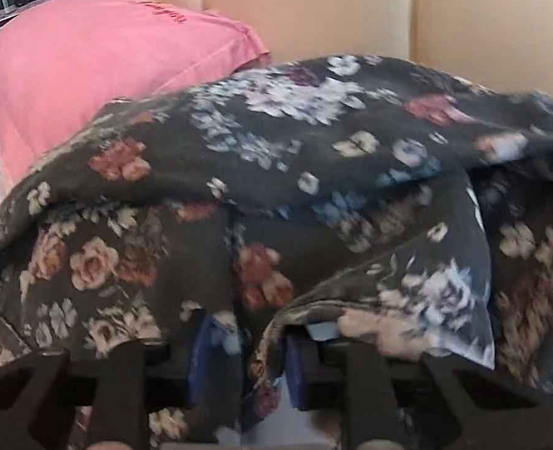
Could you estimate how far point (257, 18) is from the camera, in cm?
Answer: 74.0 centimetres
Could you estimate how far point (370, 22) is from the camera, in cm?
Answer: 57.7 centimetres
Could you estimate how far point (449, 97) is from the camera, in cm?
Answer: 21.1 centimetres
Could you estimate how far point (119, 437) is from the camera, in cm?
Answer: 6.0 centimetres
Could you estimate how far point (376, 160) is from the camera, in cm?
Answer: 17.6 centimetres
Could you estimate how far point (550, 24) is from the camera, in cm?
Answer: 39.7 centimetres
